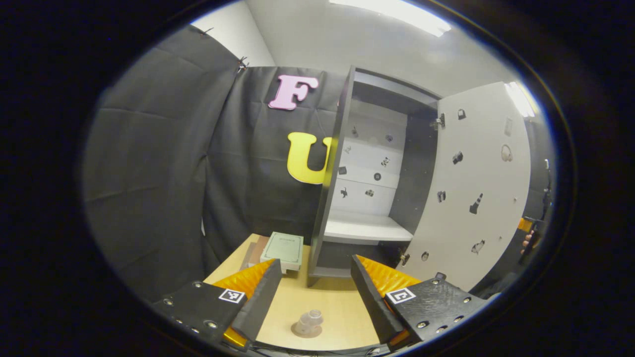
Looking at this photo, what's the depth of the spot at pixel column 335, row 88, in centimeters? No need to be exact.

88 cm

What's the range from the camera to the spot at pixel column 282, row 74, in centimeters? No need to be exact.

86 cm

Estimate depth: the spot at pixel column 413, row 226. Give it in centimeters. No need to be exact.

52 cm

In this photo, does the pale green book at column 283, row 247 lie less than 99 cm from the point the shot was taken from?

yep

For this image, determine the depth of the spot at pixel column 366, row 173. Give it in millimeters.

743 mm

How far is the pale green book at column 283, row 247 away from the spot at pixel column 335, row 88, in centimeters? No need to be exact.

111 cm

